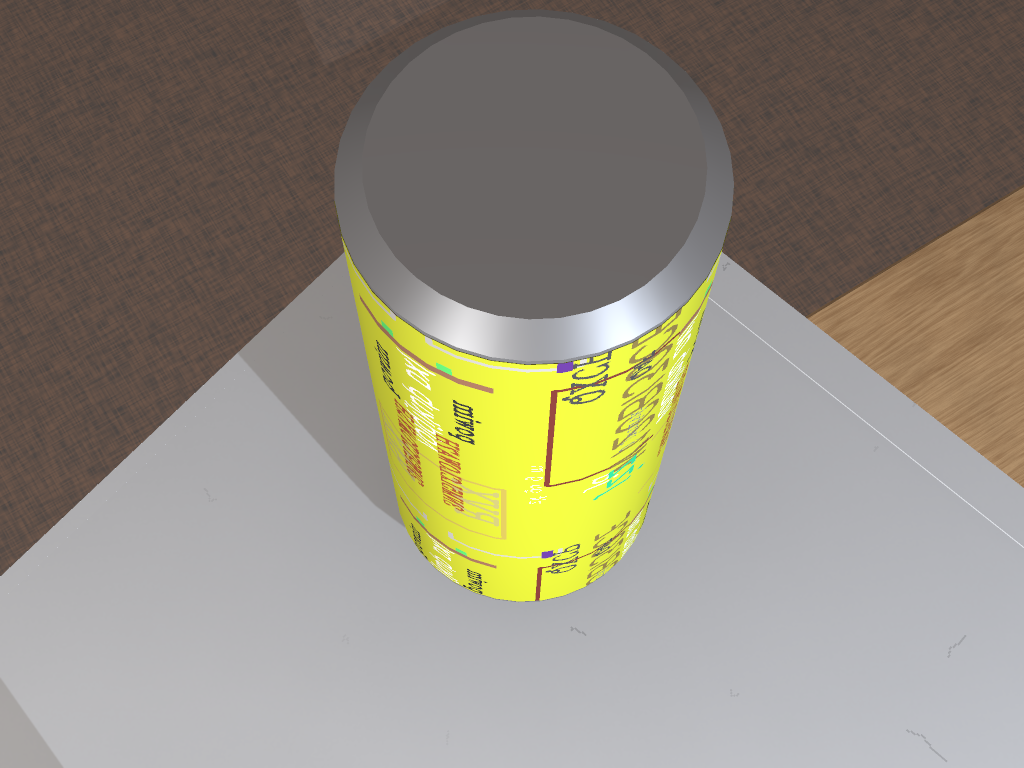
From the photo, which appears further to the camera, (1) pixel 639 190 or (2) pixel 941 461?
(2) pixel 941 461

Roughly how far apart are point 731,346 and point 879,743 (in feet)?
0.291

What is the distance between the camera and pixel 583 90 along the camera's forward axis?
20.7cm

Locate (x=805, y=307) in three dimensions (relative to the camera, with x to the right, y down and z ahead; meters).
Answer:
(0.299, -0.078, 1.589)

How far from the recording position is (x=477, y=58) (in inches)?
8.22

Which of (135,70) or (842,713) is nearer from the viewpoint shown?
(842,713)

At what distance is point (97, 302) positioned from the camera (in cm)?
158.7

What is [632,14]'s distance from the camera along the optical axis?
172.0 cm

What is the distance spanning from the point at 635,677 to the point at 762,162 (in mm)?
1392

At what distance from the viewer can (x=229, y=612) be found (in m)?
0.317

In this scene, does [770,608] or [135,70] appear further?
[135,70]

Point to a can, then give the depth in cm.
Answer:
[530,285], 19.6 cm

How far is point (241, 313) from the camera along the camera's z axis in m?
1.583

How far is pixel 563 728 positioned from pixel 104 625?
9.5cm

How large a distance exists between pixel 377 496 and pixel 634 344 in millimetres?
137

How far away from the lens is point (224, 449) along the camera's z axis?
12.98 inches

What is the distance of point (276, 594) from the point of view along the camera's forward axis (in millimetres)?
318

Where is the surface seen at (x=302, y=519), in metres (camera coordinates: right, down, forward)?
(-0.044, 0.028, 0.324)
